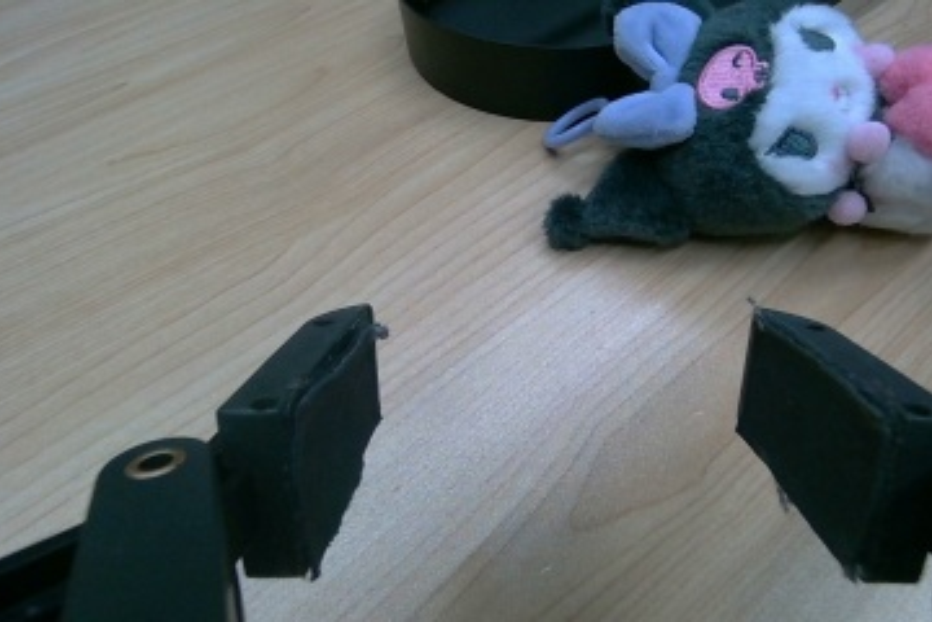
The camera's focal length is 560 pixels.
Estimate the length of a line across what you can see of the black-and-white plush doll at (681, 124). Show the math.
True size ≈ 10.7 cm
Endpoints: (555, 124), (884, 124)
Apparent size = 884 - 555 = 329 px
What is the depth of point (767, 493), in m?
0.135
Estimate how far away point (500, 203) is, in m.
0.199
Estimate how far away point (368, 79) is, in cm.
25.1
